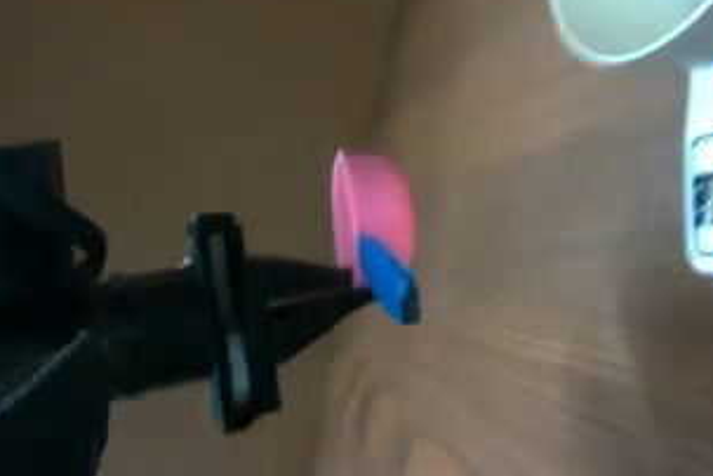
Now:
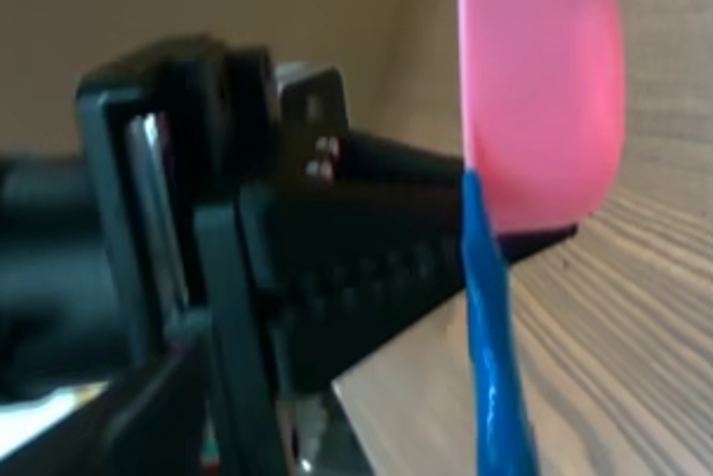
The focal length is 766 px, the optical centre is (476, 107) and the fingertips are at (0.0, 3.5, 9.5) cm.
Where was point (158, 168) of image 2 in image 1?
[222, 262]
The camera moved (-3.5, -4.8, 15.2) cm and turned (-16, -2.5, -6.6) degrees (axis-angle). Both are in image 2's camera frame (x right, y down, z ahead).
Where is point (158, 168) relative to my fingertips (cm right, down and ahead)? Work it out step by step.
Match in image 1: (222, 262)
Lens distortion: small
Without the rotation = (222, 262) rotated by (16, 2.5, 6.6) degrees = (258, 18)
Parallax in y = 18 - 168 = -150 px
Pixels from centre = 18 - 107 = -89 px
Depth = (focal length * move down - pixels from centre * move ahead) / parallax = (766 * (-4.8) - (-89) * 15.2) / (-150) = (-3676.8 - (-1352.8)) / (-150) = -2324 / (-150) = 15.5 cm
Right of the camera = (x - centre x) * depth / focal length = (158 - 476) * 15.5 / 766 = -6.4 cm
Down from the camera = (y - centre y) * depth / focal length = (168 - 107) * 15.5 / 766 = 1.2 cm
Offset = (right, down, depth) - fingertips = (-6.4, 1.2, 15.5) - (0.0, 3.5, 9.5) = (-6.4, -2.3, 6.0) cm
Between the fingers? no
